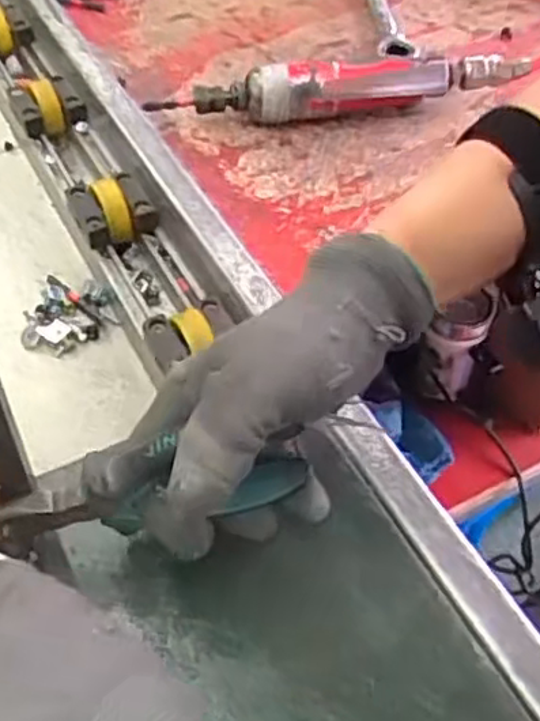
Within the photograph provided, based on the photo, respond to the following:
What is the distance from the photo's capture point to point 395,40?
0.653 meters

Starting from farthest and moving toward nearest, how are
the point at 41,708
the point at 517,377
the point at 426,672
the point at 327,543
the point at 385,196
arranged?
1. the point at 517,377
2. the point at 385,196
3. the point at 327,543
4. the point at 426,672
5. the point at 41,708

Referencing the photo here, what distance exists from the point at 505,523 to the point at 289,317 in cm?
97.7

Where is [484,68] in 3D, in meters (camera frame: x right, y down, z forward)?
(0.157, -0.214, 0.594)

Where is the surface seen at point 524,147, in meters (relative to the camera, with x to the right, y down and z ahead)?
(0.104, -0.088, 0.336)

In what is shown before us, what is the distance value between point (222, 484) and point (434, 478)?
0.706 meters

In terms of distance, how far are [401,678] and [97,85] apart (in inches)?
18.87

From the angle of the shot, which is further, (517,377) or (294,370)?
(517,377)

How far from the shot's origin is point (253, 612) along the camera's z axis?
1.156 feet

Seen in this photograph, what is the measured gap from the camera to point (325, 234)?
521mm

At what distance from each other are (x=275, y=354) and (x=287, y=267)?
0.213m

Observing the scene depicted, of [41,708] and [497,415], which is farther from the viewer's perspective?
[497,415]

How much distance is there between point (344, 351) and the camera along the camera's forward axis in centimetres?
29.8

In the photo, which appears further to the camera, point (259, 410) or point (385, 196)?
point (385, 196)

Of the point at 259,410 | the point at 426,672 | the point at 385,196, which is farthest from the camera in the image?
the point at 385,196

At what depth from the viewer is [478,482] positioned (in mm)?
965

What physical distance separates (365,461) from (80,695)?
20.2 cm

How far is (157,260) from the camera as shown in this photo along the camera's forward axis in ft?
1.854

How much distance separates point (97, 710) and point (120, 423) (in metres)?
0.293

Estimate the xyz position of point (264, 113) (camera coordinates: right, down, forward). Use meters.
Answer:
(-0.004, -0.178, 0.576)

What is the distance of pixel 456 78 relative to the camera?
59.1cm

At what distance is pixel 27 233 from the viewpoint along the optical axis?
621mm

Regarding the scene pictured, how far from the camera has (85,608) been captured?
0.256 m
